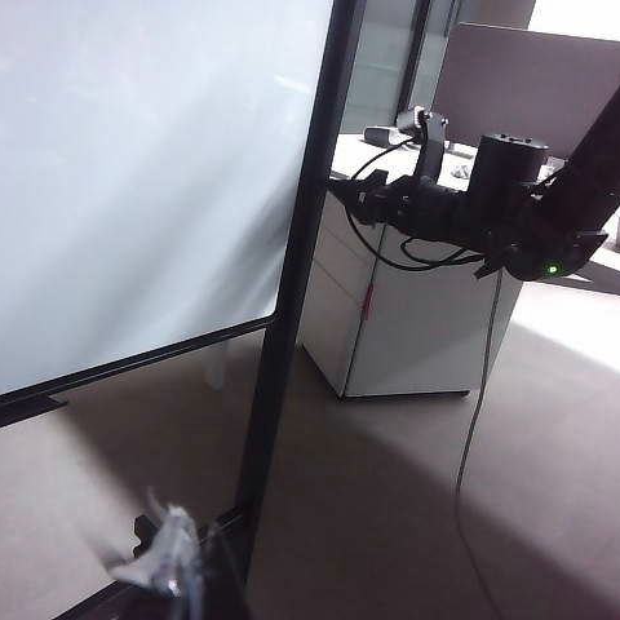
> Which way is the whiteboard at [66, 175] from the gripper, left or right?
From what I can see, left.
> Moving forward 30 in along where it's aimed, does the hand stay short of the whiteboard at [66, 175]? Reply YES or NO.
NO
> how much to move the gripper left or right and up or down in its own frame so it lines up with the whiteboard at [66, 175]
The gripper should go 5.7 in to the left and 2.1 in down.
